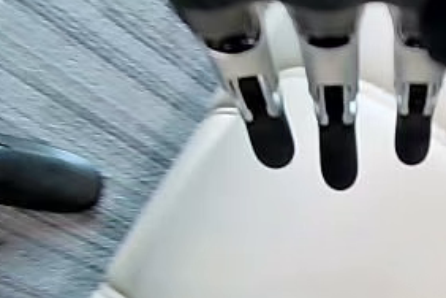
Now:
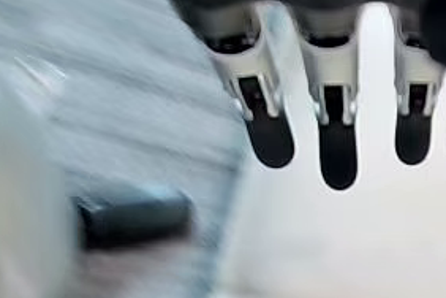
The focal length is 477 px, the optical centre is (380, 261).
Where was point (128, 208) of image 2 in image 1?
[27, 158]
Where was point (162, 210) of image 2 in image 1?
[67, 174]
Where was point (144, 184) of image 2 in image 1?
[56, 143]
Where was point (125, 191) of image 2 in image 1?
[32, 144]
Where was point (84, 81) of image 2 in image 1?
[21, 19]
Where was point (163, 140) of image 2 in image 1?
[91, 104]
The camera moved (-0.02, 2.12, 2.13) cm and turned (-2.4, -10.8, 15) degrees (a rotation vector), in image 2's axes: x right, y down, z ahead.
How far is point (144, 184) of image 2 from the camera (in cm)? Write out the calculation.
Same point in image 1: (56, 143)
Lens distortion: small
With the camera's turn undone = (56, 143) rotated by (2.4, 10.8, -15) degrees = (152, 204)
Disparity in y = 204 - 184 = 20 px
Pixels from centre = 204 - 261 = -57 px
Depth = (focal length * move down - pixels from centre * move ahead) / disparity = (477 * 2.12 - (-57) * 2.13) / 20 = (1011.24 - (-121.41)) / 20 = 1132.65 / 20 = 56.6 cm
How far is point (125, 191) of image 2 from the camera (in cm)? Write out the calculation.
Same point in image 1: (32, 144)
Lens distortion: small
With the camera's turn undone = (32, 144) rotated by (2.4, 10.8, -15) degrees = (134, 211)
Disparity in y = 211 - 191 = 20 px
Pixels from centre = 211 - 261 = -50 px
Depth = (focal length * move down - pixels from centre * move ahead) / disparity = (477 * 2.12 - (-50) * 2.13) / 20 = (1011.24 - (-106.5)) / 20 = 1117.74 / 20 = 55.9 cm
